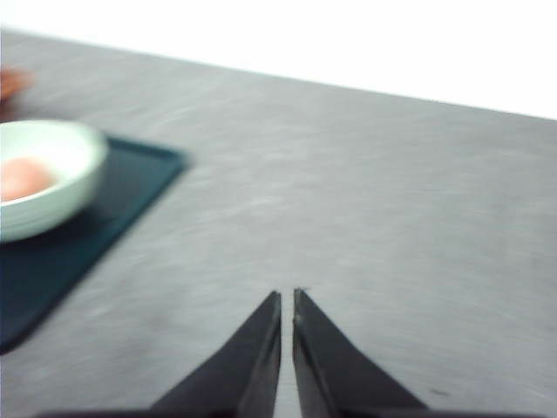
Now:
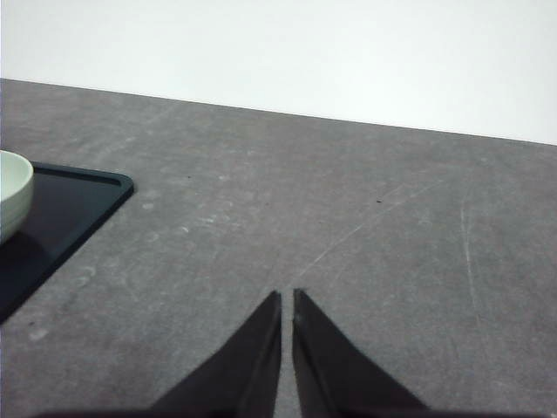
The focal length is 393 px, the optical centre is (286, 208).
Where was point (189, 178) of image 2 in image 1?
[240, 154]
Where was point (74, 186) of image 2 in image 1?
[134, 158]
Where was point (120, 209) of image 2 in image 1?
[175, 185]
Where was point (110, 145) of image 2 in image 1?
[167, 115]
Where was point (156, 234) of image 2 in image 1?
[207, 212]
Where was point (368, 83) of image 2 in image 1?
[431, 55]
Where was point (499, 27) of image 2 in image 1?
out of view
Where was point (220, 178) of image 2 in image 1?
[270, 156]
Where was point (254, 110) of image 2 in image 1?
[309, 80]
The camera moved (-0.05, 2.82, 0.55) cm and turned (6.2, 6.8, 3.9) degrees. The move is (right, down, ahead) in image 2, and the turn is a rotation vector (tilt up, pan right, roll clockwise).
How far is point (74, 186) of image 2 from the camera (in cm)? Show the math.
In image 1: (134, 158)
Lens distortion: small
Corrected for the turn = (134, 158) rotated by (-6.2, -6.8, -3.9) degrees = (77, 212)
Disparity in y = 212 - 186 = 26 px
Pixels from centre = 212 - 208 = 4 px
Depth = (focal length × move down - pixels from centre × move ahead) / disparity = (393 × 2.82 - 4 × 0.55) / 26 = (1108.26 - 2.2) / 26 = 1106.06 / 26 = 42.5 cm
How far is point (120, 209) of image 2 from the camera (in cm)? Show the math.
In image 1: (175, 185)
Lens distortion: small
Corrected for the turn = (175, 185) rotated by (-6.2, -6.8, -3.9) degrees = (123, 237)
Disparity in y = 237 - 209 = 28 px
Pixels from centre = 237 - 208 = 29 px
Depth = (focal length × move down - pixels from centre × move ahead) / disparity = (393 × 2.82 - 29 × 0.55) / 28 = (1108.26 - 15.95) / 28 = 1092.31 / 28 = 39.0 cm
